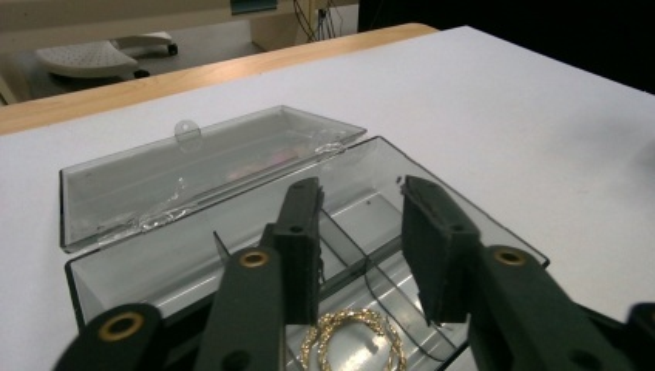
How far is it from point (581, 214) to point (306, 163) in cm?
21.1

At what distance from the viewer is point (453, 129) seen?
324 millimetres

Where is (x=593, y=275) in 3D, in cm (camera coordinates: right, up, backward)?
(16.7, -5.7, -20.9)

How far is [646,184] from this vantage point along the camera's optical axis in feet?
0.92

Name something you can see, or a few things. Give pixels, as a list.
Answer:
- twisted gold chain bracelet (351, 340)

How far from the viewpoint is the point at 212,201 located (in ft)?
0.56

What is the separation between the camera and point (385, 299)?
0.18m

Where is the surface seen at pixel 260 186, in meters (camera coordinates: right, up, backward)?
(-0.037, 0.000, -0.184)

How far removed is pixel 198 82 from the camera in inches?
15.29

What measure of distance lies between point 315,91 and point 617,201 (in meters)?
0.28

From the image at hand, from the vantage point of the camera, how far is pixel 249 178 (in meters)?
0.19

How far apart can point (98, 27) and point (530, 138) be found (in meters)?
1.35

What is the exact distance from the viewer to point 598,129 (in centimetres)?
34.5

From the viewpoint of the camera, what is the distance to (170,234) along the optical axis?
16.2cm

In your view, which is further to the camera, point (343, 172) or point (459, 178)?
point (459, 178)

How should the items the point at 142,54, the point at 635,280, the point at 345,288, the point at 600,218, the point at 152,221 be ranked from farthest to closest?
the point at 142,54
the point at 600,218
the point at 635,280
the point at 345,288
the point at 152,221

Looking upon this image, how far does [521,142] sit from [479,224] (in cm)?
17.9

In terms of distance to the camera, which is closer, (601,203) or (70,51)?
(601,203)
